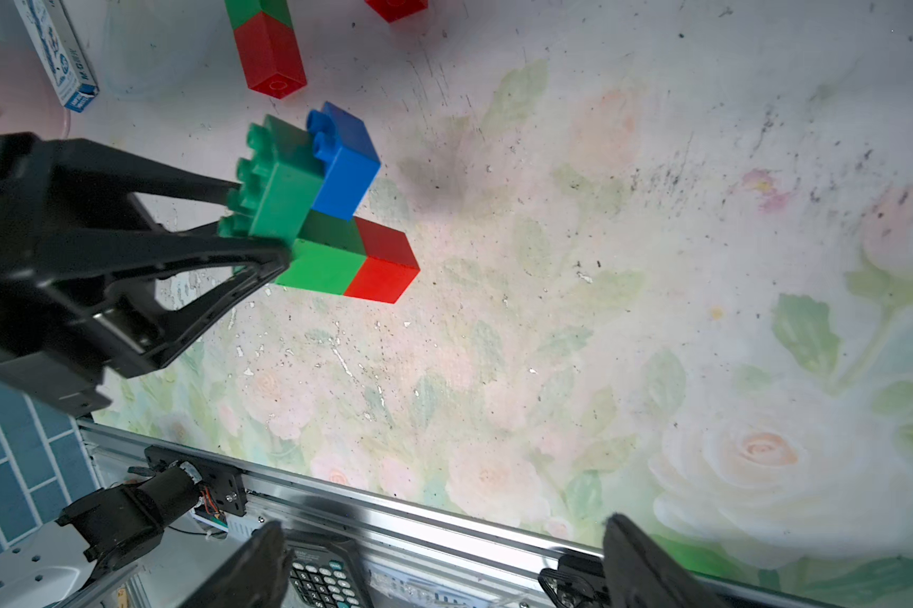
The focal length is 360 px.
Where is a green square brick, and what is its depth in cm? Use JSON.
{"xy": [327, 250], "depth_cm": 17.1}
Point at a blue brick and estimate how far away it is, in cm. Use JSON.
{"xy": [341, 146], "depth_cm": 13.9}
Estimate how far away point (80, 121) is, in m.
0.420
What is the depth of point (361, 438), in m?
0.382
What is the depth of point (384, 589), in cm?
42.6
